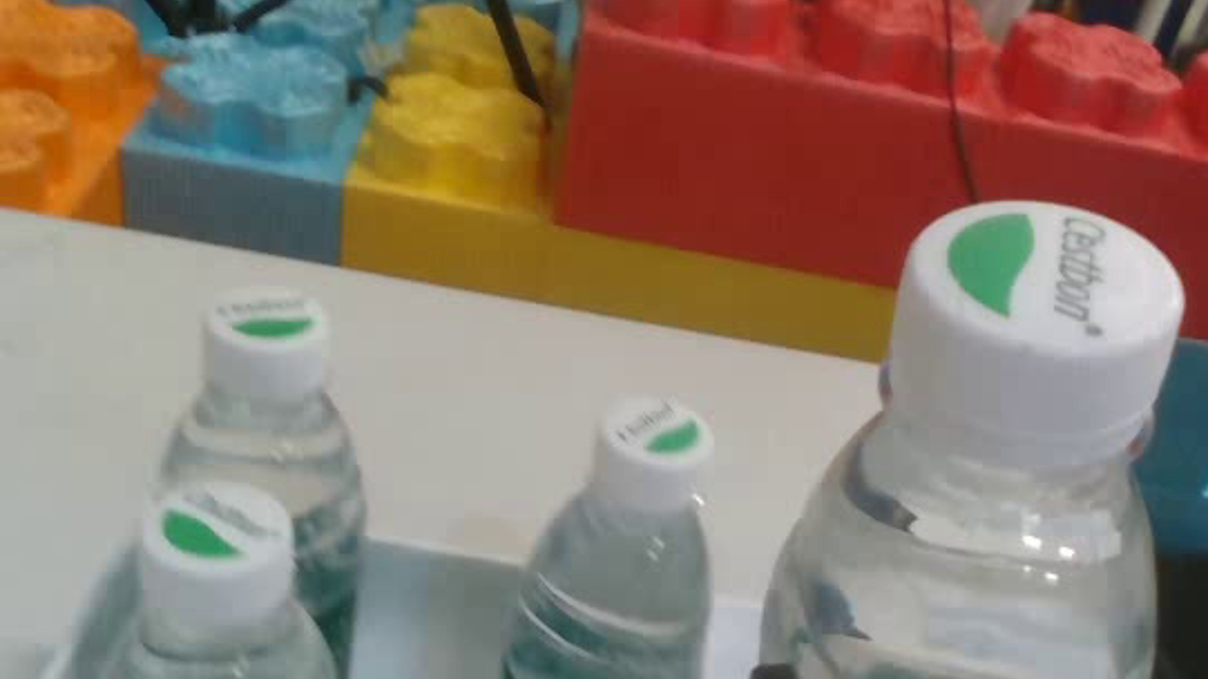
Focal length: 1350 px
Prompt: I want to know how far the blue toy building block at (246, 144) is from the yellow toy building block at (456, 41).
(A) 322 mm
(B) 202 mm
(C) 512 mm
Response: (B) 202 mm

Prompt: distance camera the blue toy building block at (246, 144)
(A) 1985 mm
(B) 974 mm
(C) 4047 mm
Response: (B) 974 mm

